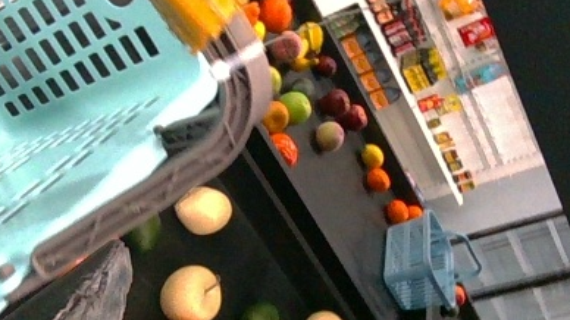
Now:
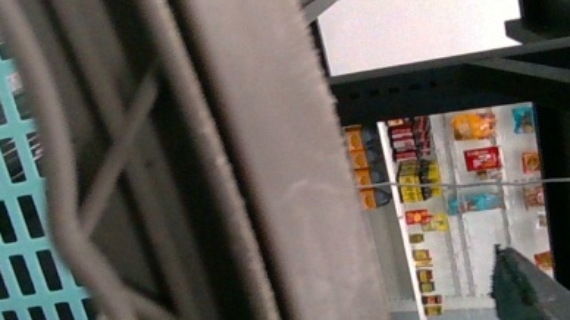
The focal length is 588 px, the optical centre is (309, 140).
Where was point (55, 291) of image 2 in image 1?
[86, 52]
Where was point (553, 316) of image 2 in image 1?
on the gripper
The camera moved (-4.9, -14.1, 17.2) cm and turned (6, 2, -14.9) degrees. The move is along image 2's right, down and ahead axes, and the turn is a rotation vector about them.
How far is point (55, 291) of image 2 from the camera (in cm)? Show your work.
Match in image 1: (86, 52)
Lens distortion: small
With the camera's turn undone = (86, 52) rotated by (-6, -2, 14.9) degrees = (88, 56)
Disparity in y = 56 - 291 = -235 px
Pixels from centre = 56 - 140 = -84 px
Depth = (focal length * move down - pixels from centre * move ahead) / disparity = (588 * (-14.1) - (-84) * 17.2) / (-235) = (-8290.8 - (-1444.8)) / (-235) = -6846 / (-235) = 29.1 cm
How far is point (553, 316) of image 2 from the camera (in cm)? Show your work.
Match in image 1: it moves with the camera, so can't triangulate
Depth: about 8.0 cm
